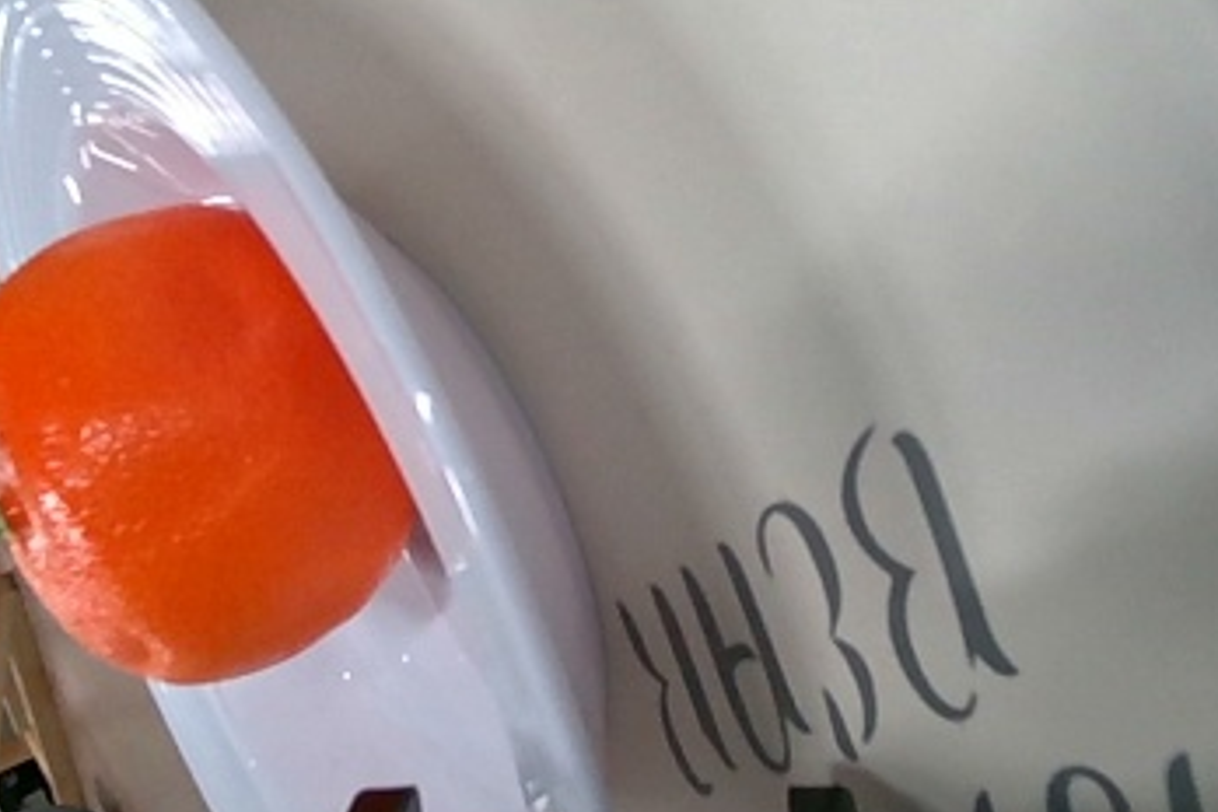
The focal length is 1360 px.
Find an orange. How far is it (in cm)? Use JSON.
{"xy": [187, 439], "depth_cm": 19.3}
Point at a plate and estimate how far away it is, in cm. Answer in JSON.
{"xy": [92, 78], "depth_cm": 21.0}
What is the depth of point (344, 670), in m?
0.29
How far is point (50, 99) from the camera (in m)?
0.23
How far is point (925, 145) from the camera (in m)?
0.12
